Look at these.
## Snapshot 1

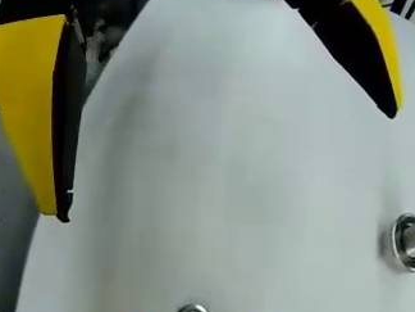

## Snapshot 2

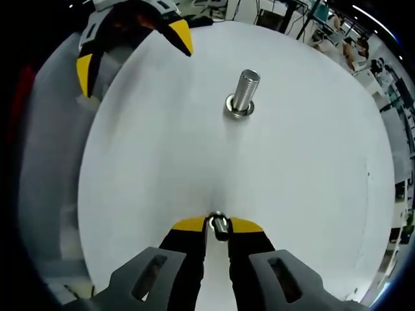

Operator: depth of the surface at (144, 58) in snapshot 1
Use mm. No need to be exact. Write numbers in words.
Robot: two hundred twenty-six millimetres
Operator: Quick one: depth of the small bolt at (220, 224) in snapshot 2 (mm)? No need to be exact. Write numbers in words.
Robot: one hundred eighteen millimetres
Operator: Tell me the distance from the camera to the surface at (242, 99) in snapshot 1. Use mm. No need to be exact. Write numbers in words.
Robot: one hundred ninety-nine millimetres
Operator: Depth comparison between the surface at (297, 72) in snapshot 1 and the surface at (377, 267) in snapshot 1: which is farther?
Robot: the surface at (297, 72) in snapshot 1
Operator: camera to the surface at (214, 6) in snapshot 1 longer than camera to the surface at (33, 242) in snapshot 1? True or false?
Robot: true
